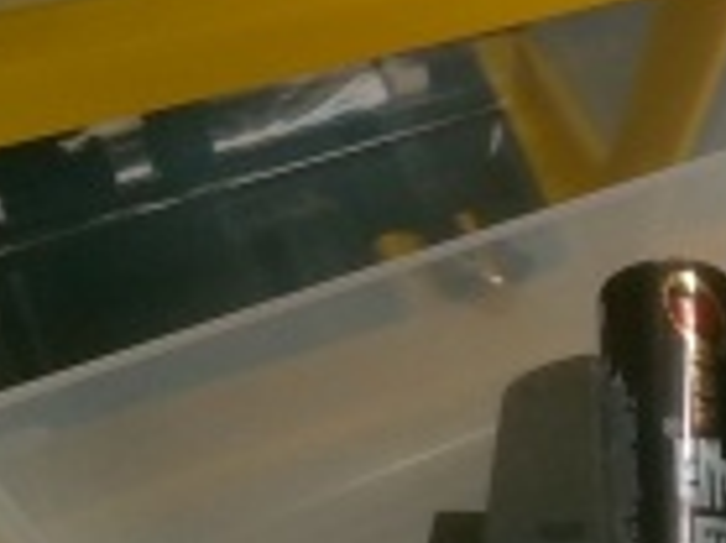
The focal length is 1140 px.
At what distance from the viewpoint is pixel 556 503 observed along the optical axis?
0.075 m

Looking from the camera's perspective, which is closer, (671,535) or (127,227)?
(671,535)

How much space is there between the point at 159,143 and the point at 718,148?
4.28 inches

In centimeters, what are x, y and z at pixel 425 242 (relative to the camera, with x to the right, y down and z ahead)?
(1.4, -0.6, 23.5)

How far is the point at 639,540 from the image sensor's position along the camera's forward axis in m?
0.087

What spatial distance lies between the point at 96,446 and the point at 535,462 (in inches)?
3.11

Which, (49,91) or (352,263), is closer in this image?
(49,91)

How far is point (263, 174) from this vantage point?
236mm

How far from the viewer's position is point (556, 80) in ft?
0.760

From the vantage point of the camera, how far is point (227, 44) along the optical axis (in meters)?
0.131

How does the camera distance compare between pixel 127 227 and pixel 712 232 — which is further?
pixel 127 227

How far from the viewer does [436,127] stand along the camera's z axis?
0.800 feet

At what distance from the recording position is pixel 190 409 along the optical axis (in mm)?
150

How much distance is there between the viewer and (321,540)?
0.218m

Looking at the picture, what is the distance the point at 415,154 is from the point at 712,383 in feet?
0.516

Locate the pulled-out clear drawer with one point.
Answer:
(253, 519)

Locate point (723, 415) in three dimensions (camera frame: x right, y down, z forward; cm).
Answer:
(2.9, 1.2, 8.9)
